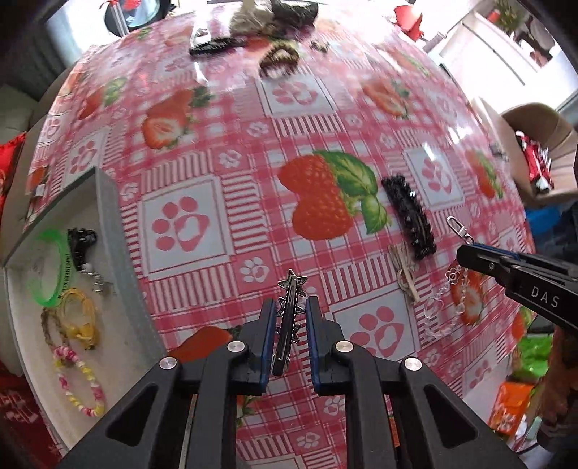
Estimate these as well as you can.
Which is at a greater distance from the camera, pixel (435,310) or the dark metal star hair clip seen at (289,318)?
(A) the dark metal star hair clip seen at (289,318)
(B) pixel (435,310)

B

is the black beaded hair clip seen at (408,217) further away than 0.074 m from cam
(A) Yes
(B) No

A

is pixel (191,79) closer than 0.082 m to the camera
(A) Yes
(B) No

B

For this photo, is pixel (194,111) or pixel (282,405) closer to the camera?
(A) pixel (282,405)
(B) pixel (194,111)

A

